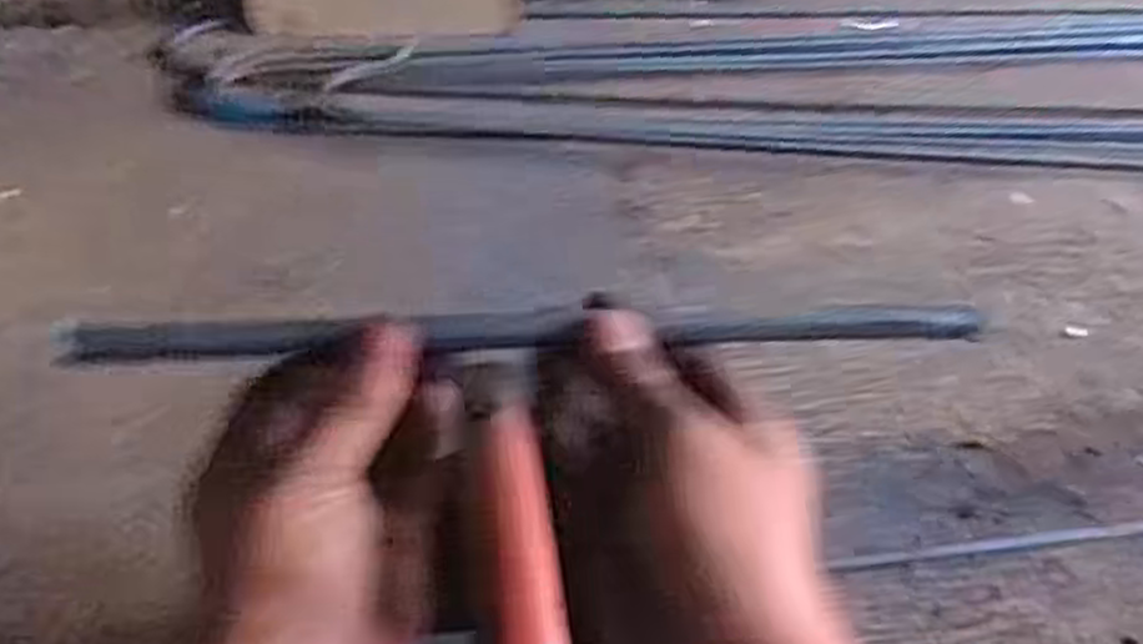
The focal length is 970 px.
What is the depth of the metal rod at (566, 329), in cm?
31.0
